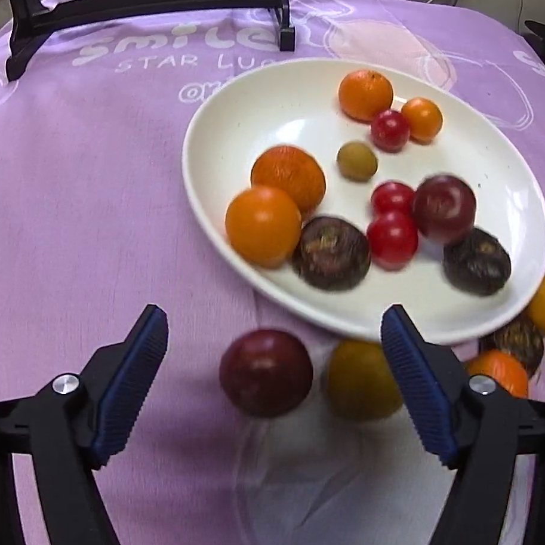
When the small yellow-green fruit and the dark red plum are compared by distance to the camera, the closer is the dark red plum.
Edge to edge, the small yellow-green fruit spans 2.9 centimeters.
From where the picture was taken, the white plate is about 24.7 centimeters away.
